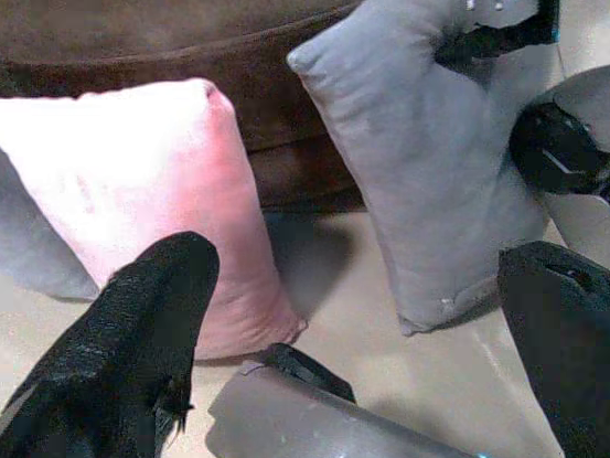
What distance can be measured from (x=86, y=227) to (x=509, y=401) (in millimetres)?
534

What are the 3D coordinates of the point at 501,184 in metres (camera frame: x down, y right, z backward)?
(-0.043, 0.194, -0.433)

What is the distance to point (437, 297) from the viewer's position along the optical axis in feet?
1.782

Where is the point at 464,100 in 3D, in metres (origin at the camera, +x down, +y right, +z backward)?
(-0.106, 0.132, -0.363)

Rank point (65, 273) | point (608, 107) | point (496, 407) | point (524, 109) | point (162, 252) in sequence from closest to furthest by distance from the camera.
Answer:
point (162, 252)
point (608, 107)
point (524, 109)
point (496, 407)
point (65, 273)

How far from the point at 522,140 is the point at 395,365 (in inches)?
13.25

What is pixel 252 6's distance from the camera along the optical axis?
37.4 centimetres

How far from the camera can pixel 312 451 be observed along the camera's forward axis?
0.206 meters

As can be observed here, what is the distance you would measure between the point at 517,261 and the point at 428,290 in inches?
18.06

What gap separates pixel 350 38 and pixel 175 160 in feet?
0.590

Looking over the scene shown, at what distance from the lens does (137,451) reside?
2.68 inches

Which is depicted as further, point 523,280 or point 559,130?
point 559,130

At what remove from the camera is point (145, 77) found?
43.7 centimetres

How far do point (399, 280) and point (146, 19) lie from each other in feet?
1.263

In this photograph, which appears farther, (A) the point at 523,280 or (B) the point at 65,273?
(B) the point at 65,273

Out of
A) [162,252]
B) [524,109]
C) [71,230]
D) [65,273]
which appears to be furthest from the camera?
[65,273]

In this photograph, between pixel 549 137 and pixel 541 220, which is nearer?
pixel 549 137

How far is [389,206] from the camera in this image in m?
0.442

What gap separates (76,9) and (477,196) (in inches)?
16.08

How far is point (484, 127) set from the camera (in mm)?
383

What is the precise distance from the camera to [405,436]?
0.189 metres

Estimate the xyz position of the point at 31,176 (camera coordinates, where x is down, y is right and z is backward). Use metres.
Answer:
(-0.052, -0.269, -0.445)

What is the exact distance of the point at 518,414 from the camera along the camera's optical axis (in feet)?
1.793
